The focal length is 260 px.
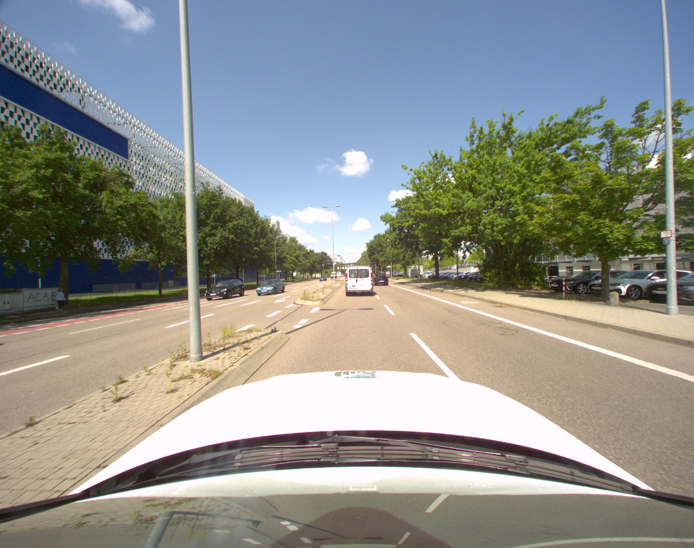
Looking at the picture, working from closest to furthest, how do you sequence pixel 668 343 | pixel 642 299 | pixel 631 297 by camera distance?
1. pixel 668 343
2. pixel 642 299
3. pixel 631 297

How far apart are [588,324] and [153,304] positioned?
2677 cm

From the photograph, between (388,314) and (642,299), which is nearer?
(388,314)

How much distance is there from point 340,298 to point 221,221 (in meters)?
31.4

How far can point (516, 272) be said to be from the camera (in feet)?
63.2

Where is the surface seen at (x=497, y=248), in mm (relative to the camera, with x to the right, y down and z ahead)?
(11241, -1855, 20024)

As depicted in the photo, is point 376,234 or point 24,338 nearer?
point 24,338

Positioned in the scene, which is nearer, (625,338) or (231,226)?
(625,338)

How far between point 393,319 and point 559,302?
7.46 meters

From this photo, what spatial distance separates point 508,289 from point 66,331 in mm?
23205

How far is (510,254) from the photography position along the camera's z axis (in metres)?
20.2

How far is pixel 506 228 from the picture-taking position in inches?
752

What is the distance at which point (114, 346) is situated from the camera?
643 centimetres

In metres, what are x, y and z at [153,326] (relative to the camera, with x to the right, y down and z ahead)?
(-7.02, 1.90, 9.20)

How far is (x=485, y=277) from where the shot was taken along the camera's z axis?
20009 millimetres

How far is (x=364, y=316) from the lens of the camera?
9.20m

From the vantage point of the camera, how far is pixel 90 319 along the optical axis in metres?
13.1

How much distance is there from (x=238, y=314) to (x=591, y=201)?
14.9 meters

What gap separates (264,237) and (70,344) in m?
46.8

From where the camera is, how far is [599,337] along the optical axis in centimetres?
595

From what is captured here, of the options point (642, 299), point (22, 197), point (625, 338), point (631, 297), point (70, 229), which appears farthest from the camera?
point (70, 229)

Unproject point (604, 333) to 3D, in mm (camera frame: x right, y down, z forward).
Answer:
(6195, 1463, 6368)

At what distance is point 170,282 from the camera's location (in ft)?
161
